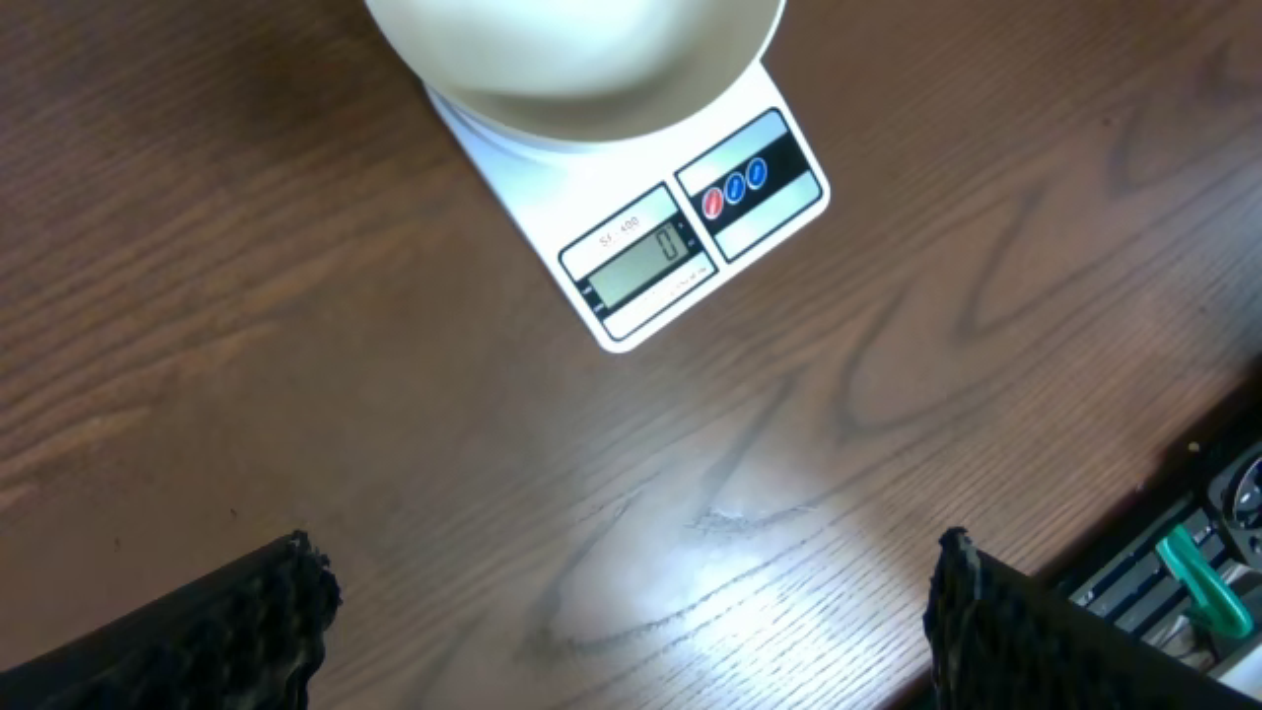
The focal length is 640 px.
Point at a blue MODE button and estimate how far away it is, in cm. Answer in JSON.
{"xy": [756, 174], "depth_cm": 33.6}
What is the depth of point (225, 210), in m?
0.310
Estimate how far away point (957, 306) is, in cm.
37.8
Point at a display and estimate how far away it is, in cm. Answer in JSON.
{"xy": [659, 249], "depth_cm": 33.0}
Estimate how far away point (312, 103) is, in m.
0.315
